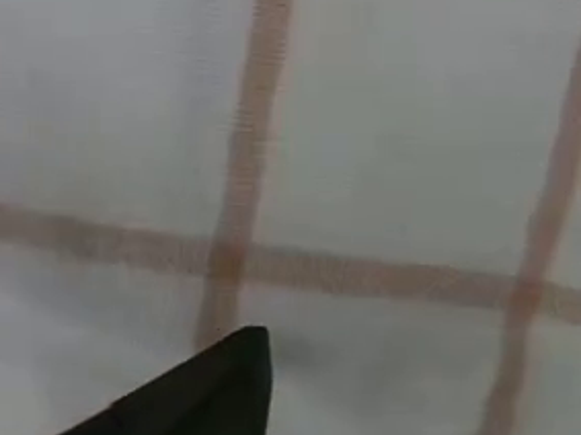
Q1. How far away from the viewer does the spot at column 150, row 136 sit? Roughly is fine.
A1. ~5 in.

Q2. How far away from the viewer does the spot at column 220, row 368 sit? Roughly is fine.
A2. ~3 in.

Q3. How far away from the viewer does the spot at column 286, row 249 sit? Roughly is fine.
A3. ~5 in.

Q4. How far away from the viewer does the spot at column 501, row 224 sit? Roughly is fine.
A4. ~5 in.

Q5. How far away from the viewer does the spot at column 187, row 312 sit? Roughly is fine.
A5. ~5 in.

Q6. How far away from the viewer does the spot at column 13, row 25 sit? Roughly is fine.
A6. ~5 in.

